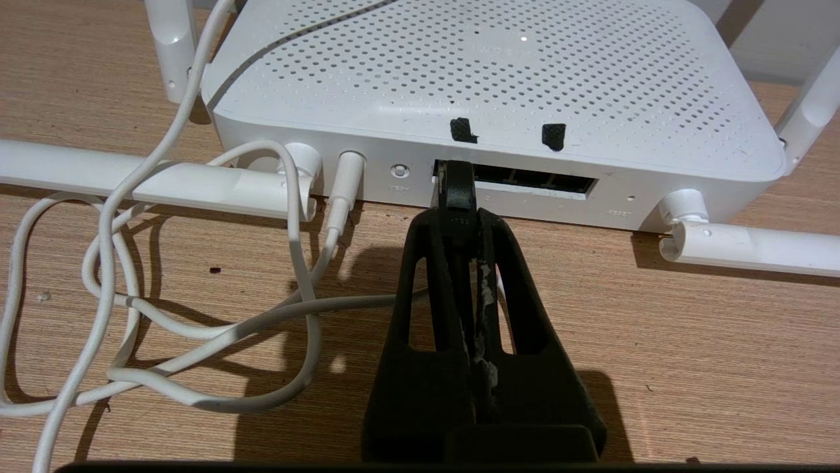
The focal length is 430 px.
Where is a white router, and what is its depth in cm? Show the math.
Location: (581, 94)
Edge pixels: (201, 82), (811, 143)
Apparent size = √((811 − 201)² + (143 − 82)²) = 613 px
Actual size ≈ 22.2 cm
Depth = focal length × actual size ÷ apparent size = 430 × 22.2 ÷ 613 = 15.6 cm
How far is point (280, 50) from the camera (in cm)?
15.1
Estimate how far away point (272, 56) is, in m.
0.149
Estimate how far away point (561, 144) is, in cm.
13.8
